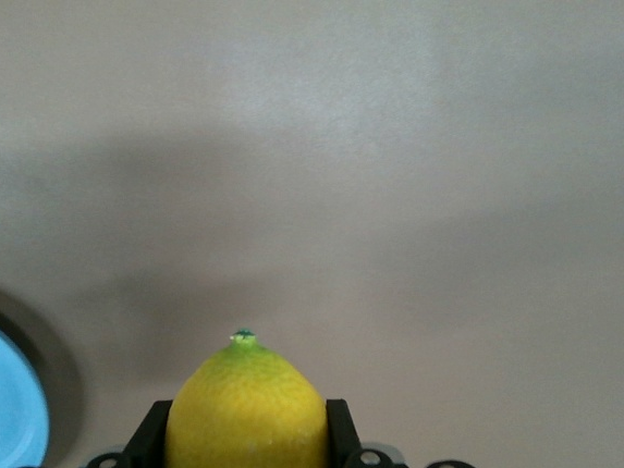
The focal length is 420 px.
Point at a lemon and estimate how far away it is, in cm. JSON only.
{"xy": [247, 441], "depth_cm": 12.3}
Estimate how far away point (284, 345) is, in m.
0.33
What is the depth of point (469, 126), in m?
0.29
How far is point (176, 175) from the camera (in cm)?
28.5
